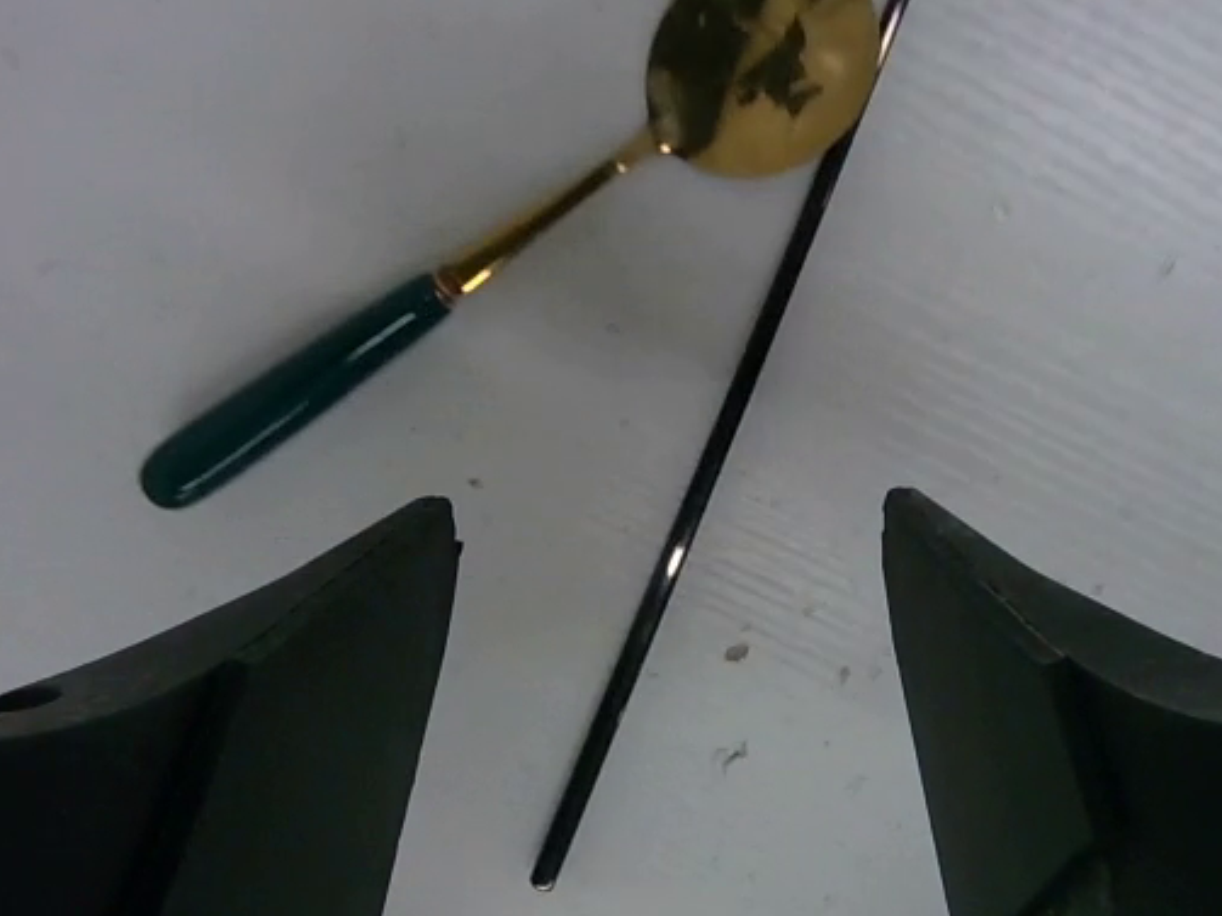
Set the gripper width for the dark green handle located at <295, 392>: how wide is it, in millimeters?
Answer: 13 millimeters, roughly.
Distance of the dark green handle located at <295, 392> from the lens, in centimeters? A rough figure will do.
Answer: 21 centimeters, roughly.
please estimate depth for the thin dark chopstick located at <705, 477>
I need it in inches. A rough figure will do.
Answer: Estimated at 8 inches.
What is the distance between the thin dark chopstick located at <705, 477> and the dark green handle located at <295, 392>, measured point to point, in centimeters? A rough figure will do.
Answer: Best guess: 9 centimeters.
